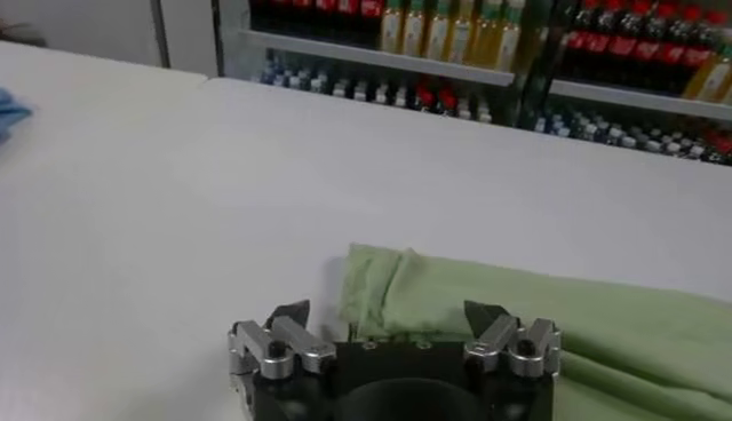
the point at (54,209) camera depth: 0.31 meters.
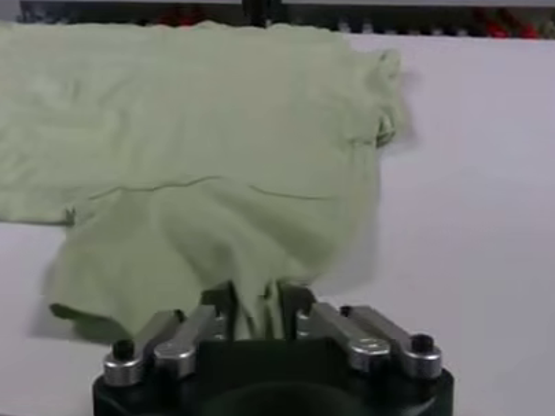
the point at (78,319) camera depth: 0.24 meters.
